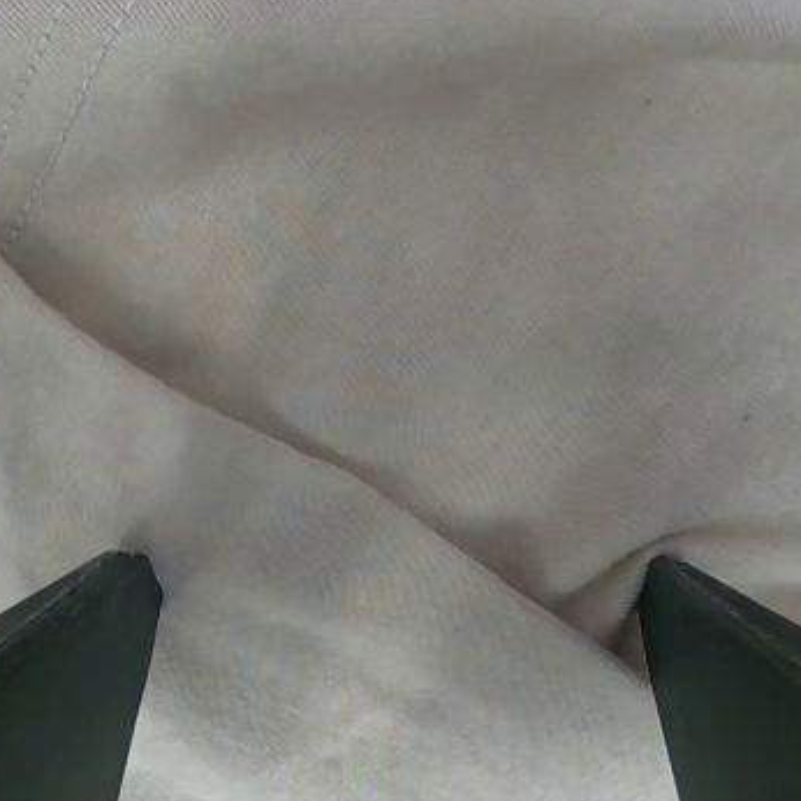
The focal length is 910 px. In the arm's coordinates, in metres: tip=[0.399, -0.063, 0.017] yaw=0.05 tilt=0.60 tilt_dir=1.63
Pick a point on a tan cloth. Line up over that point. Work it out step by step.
Tan cloth: at (397, 269)
Spot straight below the gripper: (396, 581)
Gap right in the picture ~ 0.001 m
Gap up in the picture ~ 0.050 m
Picture right, in the arm's axes = (cos(yaw), sin(yaw)) = (cos(0.05), sin(0.05)) = (0.999, 0.050)
Picture up, in the arm's axes = (-sin(yaw), cos(yaw)) = (-0.050, 0.999)
Move = gap right * picture right + gap up * picture up = 0.001 * (0.999, 0.050) + 0.050 * (-0.050, 0.999) = (-0.002, 0.050) m
New position = tip + move = (0.399, -0.063) + (-0.002, 0.050) = (0.397, -0.013) m
Distance to move = sqrt((-0.002)**2 + 0.050**2) = 0.050 m
Already lined up (within 0.02 m)? 0.050 >= 0.02, so no
